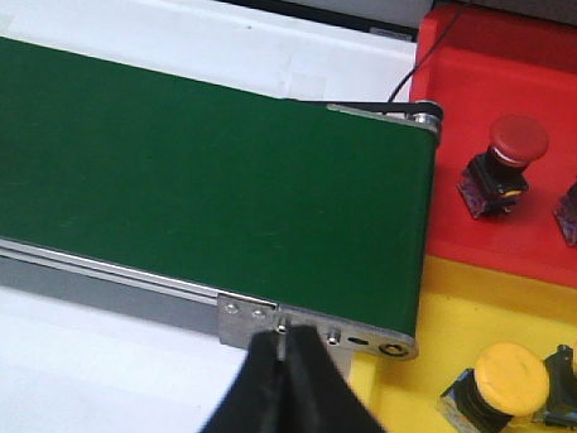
Prompt: In this image, which is closer: pixel (x=398, y=107) or pixel (x=397, y=273)?
Response: Pixel (x=397, y=273) is closest.

Prompt: Give the range difference of pixel (x=125, y=1) relative to pixel (x=463, y=428). Measure in metres.
Response: The gap is 0.192 meters.

Prompt: Pick the nearer of pixel (x=463, y=394) and pixel (x=337, y=408).
Response: Pixel (x=337, y=408), it seems.

Prompt: How far away from the viewer does pixel (x=226, y=148) sit? Measure in metres.
Response: Close to 0.398 meters.

Prompt: How far do you reckon pixel (x=463, y=394) is from pixel (x=226, y=148)? Measure in metres.
Response: Close to 0.205 meters.

